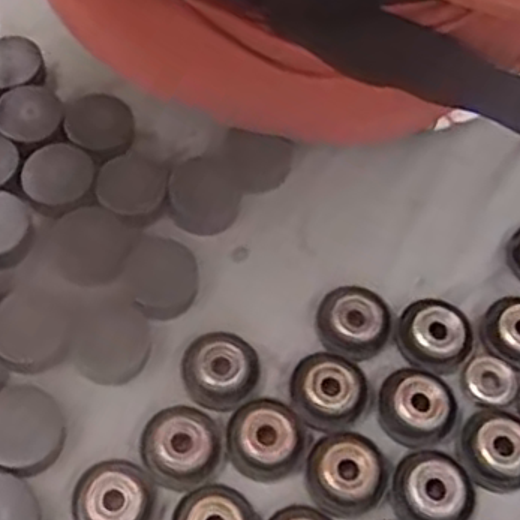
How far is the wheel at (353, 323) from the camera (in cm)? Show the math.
Endpoints: (316, 323), (391, 323)
Real size ~ 3.3 cm
Size in the image = 391 - 316 = 75 px
Focal length ~ 880 px
Distance = focal length * real size / size in the image = 880 * 3.3 / 75 = 38.7 cm
